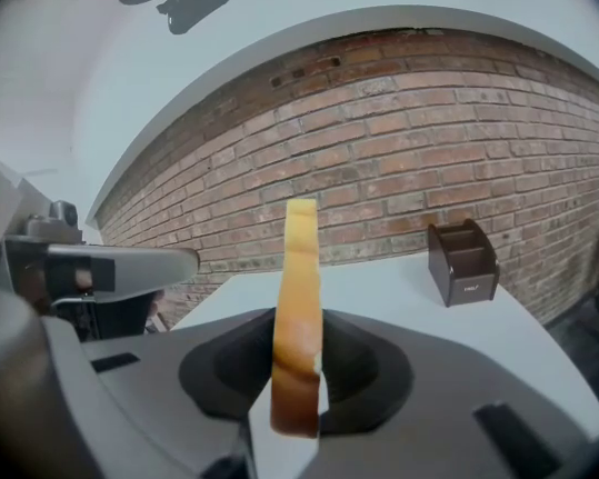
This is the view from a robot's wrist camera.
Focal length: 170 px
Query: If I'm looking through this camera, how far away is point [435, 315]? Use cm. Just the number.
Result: 24.2
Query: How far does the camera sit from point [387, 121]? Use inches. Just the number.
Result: 14.2
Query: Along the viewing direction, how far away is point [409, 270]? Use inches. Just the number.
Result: 15.4
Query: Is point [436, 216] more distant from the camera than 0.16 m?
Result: yep
